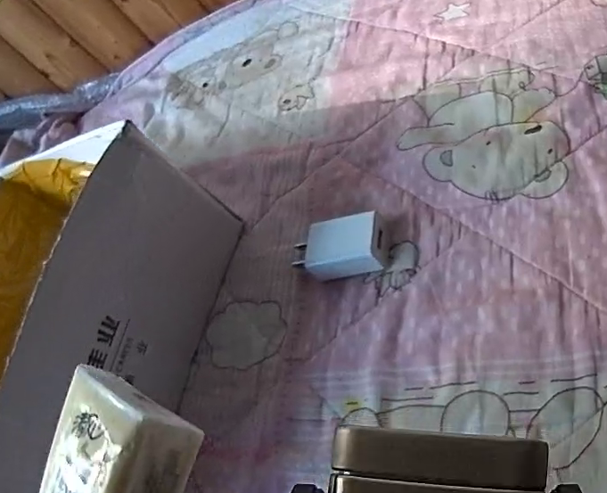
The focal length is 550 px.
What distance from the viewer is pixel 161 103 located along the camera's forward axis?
0.573 metres

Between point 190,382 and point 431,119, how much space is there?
0.228 m

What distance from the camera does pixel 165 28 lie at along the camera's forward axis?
61.9cm

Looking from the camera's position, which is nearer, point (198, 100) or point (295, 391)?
point (295, 391)

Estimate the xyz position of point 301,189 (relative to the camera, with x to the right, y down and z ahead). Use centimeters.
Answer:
(-0.2, -3.8, 37.0)

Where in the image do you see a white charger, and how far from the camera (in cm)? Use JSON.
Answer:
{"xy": [341, 250], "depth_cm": 30.0}

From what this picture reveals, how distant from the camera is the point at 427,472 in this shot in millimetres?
101

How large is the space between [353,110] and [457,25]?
0.104 m

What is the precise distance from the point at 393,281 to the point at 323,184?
0.095 meters

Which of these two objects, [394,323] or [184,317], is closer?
[394,323]

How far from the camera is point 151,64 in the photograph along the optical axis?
63.6cm

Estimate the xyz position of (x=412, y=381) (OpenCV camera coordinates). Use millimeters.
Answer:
(52, 65, 256)

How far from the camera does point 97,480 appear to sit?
0.143m

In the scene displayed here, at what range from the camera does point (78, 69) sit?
0.687 metres

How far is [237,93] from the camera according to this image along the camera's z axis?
49.5cm

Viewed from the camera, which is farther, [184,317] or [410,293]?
[184,317]

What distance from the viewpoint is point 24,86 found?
72.0 centimetres

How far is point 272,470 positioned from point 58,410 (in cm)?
12.2
